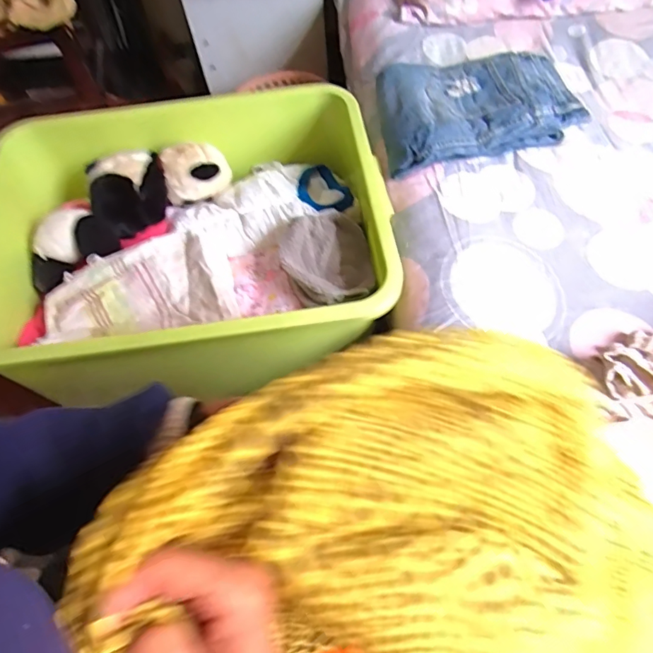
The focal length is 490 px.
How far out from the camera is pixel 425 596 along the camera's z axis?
0.247 m

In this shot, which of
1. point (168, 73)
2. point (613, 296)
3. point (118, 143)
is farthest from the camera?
point (168, 73)

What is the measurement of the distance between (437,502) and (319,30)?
3.840ft

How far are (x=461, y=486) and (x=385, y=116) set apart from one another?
0.691m

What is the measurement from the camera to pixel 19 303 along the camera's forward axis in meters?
0.816

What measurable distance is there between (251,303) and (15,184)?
1.539 feet

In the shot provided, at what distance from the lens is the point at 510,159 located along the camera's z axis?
2.519ft

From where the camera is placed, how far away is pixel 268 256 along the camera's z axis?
82.3 centimetres

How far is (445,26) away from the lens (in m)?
0.920

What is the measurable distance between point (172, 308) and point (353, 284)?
283 millimetres

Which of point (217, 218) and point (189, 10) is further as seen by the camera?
point (189, 10)

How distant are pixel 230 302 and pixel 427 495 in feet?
1.686

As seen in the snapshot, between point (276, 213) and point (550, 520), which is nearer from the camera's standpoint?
point (550, 520)

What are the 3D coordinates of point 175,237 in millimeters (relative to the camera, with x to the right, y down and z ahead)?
(-246, -146, 802)

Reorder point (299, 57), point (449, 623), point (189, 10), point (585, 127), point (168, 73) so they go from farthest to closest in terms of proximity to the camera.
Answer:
1. point (168, 73)
2. point (299, 57)
3. point (189, 10)
4. point (585, 127)
5. point (449, 623)

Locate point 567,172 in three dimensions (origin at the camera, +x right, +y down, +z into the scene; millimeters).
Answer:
(366, -234, 745)

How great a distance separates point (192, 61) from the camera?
1299 millimetres

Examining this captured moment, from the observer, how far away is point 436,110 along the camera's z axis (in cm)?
77.3

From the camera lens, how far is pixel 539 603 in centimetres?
26.3

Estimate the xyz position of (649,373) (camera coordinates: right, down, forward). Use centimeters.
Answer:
(34.0, 4.9, 51.7)

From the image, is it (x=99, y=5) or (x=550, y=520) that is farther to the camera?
(x=99, y=5)

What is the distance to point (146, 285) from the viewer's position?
0.774 meters

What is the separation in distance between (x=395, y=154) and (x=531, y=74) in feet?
0.852
